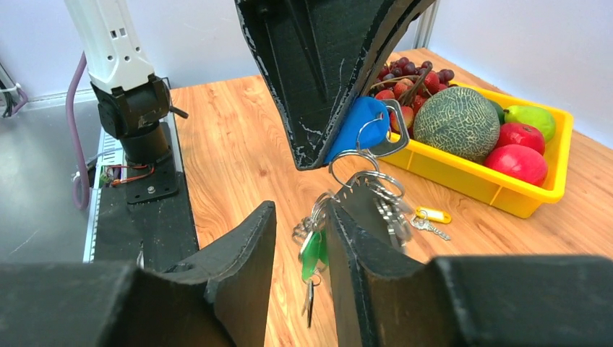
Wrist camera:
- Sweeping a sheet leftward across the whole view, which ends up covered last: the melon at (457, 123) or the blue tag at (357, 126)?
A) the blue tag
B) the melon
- A
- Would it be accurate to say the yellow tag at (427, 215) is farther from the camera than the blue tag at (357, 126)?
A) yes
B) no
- A
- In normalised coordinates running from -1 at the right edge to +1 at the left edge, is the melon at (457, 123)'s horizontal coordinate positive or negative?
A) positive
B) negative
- B
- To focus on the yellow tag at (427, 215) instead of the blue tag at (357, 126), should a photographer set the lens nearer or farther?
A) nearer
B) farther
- B
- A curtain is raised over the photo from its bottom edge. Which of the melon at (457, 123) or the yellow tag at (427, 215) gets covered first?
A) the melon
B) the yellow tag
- B
